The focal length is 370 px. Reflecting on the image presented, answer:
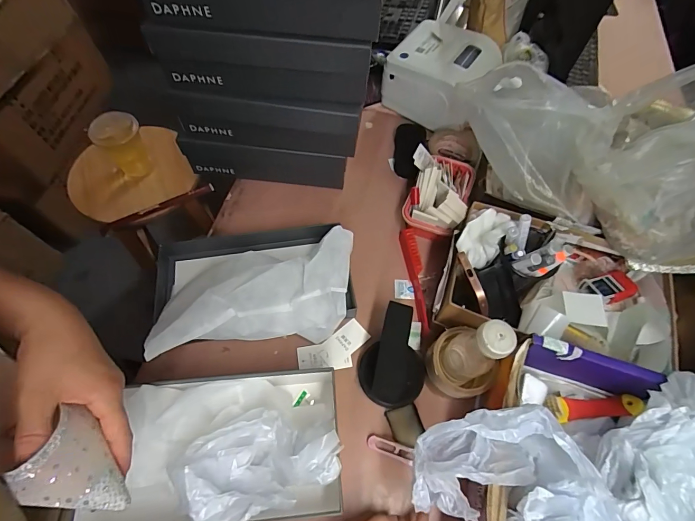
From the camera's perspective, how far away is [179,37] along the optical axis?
18.55 inches

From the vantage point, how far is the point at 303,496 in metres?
0.474

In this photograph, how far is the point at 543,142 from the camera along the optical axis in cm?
53.8

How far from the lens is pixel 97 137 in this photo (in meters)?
0.722

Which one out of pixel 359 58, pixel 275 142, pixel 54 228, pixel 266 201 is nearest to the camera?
pixel 359 58

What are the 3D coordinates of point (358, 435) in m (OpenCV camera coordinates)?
(0.015, 0.244, 0.528)

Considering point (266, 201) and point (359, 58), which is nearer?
point (359, 58)

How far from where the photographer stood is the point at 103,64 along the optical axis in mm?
1155

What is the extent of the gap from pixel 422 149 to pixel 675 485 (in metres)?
0.563

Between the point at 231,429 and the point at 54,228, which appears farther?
the point at 54,228

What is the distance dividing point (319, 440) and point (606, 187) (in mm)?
515

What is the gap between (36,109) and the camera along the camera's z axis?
39.39 inches

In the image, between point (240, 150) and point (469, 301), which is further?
point (240, 150)

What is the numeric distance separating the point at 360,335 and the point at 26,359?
405mm

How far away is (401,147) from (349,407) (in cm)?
51.1

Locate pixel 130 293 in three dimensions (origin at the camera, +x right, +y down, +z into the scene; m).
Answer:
(-0.763, 0.114, 1.317)

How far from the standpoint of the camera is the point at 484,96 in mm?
558

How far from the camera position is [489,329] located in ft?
1.350

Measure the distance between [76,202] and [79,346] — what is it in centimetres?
64.7

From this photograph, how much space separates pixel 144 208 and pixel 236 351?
1.384ft

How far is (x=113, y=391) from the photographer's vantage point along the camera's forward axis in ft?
1.049

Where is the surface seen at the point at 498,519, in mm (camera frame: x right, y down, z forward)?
(147, 252, 370)

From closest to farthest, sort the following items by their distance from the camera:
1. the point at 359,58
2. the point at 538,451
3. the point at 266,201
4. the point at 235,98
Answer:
the point at 538,451 < the point at 359,58 < the point at 235,98 < the point at 266,201
